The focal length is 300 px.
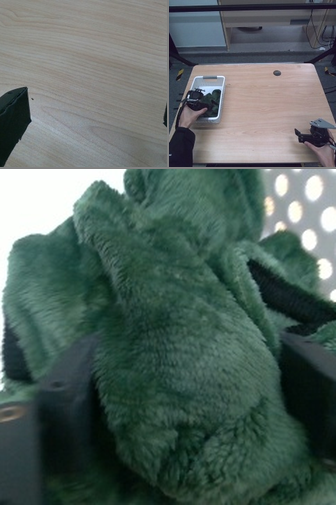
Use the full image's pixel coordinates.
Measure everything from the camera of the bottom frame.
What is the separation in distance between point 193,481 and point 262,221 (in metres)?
0.121

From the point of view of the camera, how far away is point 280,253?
0.113 m

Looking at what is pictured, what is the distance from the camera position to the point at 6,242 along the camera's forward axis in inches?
5.94

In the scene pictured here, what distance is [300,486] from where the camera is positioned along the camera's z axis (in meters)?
0.068

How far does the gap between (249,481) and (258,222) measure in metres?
0.114

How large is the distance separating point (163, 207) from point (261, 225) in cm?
5.4

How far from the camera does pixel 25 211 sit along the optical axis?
6.12 inches

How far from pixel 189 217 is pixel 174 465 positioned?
0.270ft

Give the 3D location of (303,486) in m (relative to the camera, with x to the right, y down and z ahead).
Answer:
(0.030, 0.033, 0.068)

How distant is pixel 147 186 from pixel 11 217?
8.4cm

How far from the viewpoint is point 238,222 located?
131mm

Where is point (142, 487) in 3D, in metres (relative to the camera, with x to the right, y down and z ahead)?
(-0.006, 0.035, 0.070)

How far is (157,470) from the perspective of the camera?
0.062m

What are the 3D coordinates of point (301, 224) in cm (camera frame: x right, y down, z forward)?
(5.7, -4.8, 13.0)

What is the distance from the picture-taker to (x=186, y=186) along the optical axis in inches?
4.38

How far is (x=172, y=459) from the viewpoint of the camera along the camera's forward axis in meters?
0.062

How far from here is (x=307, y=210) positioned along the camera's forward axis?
4.92 inches
